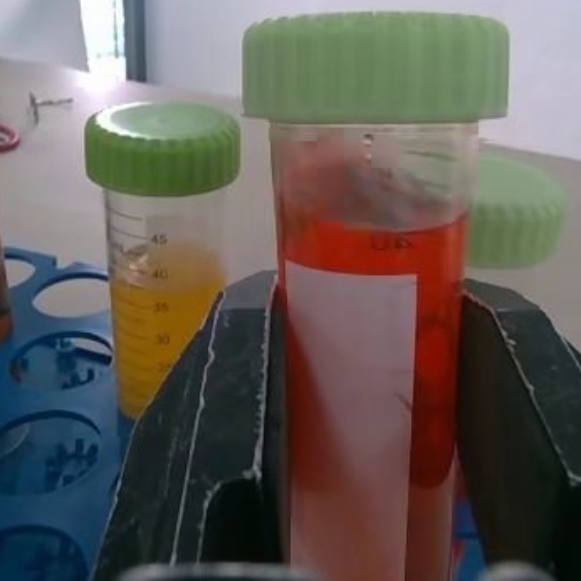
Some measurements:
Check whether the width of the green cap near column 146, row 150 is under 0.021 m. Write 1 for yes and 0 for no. 0
